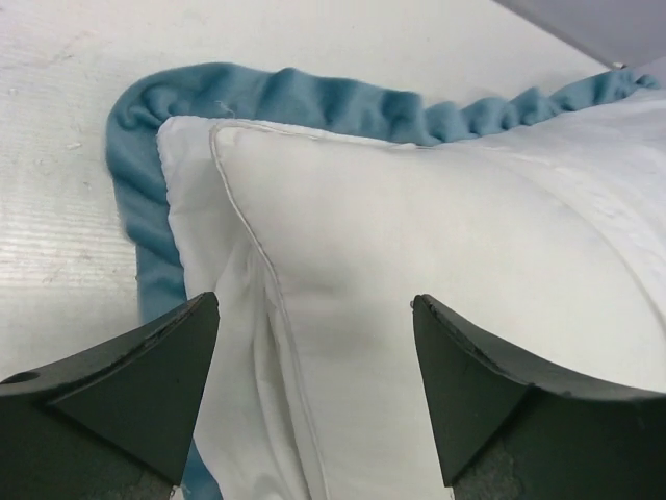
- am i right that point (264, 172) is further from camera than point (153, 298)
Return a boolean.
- False
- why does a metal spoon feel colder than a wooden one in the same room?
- metal conducts heat away from your hand faster than wood does.
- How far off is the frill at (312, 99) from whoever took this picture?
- 346mm.
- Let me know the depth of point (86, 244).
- 259mm.
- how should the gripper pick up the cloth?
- pinch a fold gently and lift slowly
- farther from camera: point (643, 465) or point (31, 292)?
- Point (31, 292).
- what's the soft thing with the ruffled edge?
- a piece of fabric with a frill
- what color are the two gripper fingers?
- black
